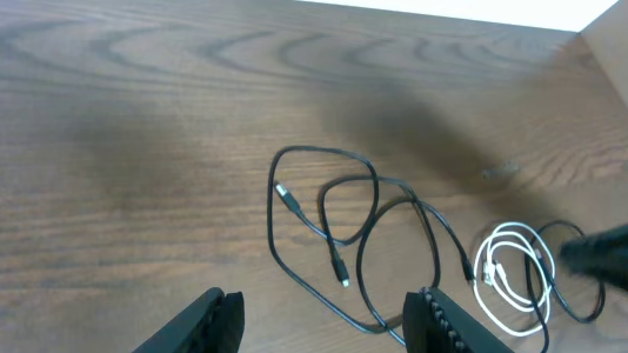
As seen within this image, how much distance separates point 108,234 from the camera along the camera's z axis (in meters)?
0.329

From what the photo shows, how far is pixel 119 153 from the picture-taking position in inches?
14.26

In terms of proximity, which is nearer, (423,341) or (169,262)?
(423,341)

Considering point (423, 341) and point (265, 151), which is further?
point (265, 151)

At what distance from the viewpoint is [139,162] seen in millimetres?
365

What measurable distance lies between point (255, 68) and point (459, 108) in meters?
0.320

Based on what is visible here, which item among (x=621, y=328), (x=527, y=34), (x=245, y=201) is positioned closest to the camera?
(x=245, y=201)

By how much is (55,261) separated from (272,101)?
0.873 feet

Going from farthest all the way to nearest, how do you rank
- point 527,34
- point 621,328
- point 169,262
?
point 527,34 → point 621,328 → point 169,262

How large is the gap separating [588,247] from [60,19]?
0.508m

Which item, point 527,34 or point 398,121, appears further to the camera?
point 527,34

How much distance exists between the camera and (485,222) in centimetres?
50.2

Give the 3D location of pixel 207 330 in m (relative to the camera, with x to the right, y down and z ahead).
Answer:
(-0.020, 0.029, 0.074)

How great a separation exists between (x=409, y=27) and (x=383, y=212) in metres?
0.350

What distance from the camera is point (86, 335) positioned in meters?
0.294

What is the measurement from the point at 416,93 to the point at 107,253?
445 mm

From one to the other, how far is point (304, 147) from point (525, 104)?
1.483 feet

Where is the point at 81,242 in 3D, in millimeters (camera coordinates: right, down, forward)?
(-191, 55, 319)

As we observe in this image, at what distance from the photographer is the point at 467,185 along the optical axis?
1.705ft

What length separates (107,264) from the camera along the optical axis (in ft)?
1.048

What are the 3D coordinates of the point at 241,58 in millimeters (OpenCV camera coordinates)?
(-87, -144, 466)

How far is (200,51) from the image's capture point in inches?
17.62

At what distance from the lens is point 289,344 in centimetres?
34.6
